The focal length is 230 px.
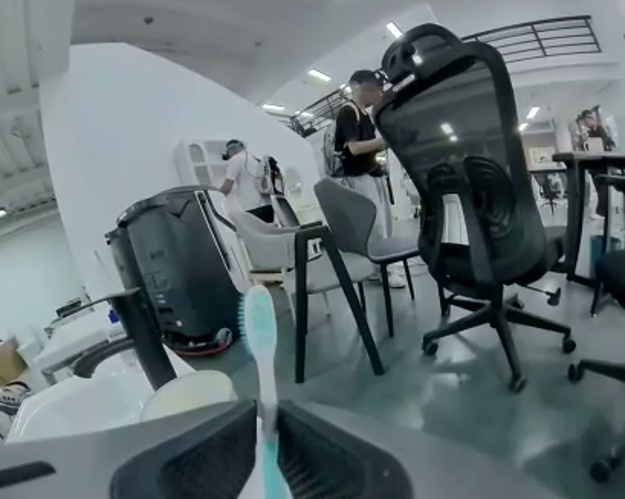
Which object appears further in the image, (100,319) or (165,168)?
(165,168)

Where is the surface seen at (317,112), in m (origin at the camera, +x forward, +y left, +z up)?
(6.186, -0.232, 3.816)

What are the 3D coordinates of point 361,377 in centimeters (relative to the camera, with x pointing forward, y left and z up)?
(86.8, -22.0, -51.8)

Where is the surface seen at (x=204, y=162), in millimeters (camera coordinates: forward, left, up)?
(2530, 1244, 1085)

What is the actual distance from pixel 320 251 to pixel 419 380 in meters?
0.64

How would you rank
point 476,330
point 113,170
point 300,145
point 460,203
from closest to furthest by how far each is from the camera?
point 460,203
point 476,330
point 113,170
point 300,145

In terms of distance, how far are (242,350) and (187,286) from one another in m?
0.52

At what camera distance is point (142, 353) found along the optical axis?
22.4cm

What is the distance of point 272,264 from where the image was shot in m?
0.84

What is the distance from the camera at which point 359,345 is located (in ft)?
3.63

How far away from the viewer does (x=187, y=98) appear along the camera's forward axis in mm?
2657

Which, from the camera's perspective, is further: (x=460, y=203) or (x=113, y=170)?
(x=113, y=170)

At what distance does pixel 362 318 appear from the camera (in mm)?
811

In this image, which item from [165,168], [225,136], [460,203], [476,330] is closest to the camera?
[460,203]

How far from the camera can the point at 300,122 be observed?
252.16 inches

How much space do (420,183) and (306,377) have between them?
91.5 centimetres

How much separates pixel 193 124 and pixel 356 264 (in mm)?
3006

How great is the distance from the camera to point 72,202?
1062 millimetres

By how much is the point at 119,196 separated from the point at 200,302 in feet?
5.45

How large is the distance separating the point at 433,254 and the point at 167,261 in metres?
1.32

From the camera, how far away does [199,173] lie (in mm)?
2468

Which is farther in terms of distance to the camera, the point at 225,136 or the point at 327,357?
the point at 225,136

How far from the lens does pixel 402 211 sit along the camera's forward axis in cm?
543.5
